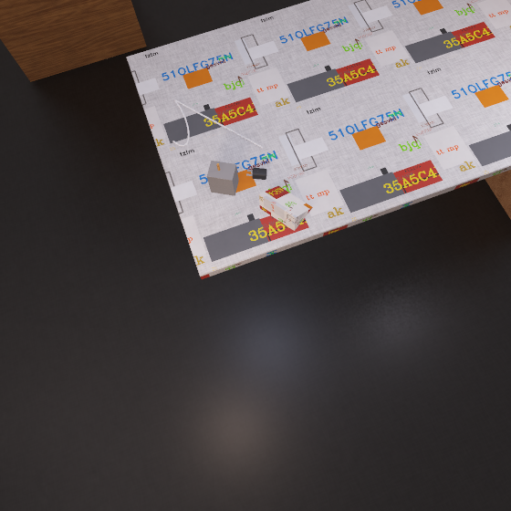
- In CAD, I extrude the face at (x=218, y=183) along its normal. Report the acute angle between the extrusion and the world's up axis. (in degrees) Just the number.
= 90
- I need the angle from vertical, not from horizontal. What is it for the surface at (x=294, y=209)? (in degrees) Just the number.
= 48
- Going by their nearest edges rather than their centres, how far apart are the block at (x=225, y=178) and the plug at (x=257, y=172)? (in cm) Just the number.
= 2.2
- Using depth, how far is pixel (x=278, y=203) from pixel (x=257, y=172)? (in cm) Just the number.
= 13.1
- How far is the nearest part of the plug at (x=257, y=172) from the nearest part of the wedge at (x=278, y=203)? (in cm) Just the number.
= 3.6
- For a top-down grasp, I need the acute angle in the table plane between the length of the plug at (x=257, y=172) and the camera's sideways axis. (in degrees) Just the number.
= 7
